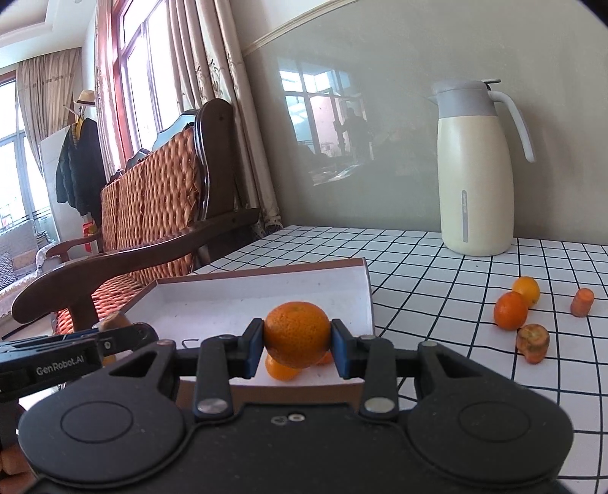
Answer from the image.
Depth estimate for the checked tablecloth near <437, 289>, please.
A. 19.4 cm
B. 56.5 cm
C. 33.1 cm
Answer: C. 33.1 cm
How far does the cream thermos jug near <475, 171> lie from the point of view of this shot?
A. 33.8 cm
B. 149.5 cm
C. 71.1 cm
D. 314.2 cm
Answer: A. 33.8 cm
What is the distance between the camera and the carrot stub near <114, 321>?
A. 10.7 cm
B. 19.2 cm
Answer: B. 19.2 cm
